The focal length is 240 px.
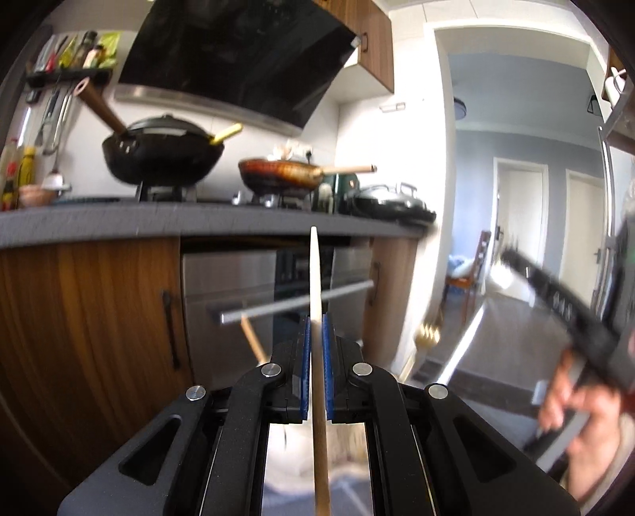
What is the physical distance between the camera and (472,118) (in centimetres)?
262.7

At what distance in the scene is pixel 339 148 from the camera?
137.2 centimetres

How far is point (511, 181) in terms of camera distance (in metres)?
2.700

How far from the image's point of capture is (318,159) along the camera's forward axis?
1310 millimetres

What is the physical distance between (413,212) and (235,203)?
61.2cm

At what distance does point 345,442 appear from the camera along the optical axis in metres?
0.178

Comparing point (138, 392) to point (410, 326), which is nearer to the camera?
point (138, 392)

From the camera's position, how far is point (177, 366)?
366 millimetres

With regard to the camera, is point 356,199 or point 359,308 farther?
point 356,199

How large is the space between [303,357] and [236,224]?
1.139 ft

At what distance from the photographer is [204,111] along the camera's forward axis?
768 mm

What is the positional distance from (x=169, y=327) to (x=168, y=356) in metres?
0.066

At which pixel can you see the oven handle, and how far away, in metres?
(298,304), 0.522 metres

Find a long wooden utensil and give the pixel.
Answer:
(316, 278)

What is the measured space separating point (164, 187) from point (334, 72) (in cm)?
92.7

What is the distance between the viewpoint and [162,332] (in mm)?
347

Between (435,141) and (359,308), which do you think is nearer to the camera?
(359,308)

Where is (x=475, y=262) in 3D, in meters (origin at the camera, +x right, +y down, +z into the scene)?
(1.406, 0.005, 1.856)

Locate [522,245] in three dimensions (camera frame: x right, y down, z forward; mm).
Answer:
(3088, -249, 2727)
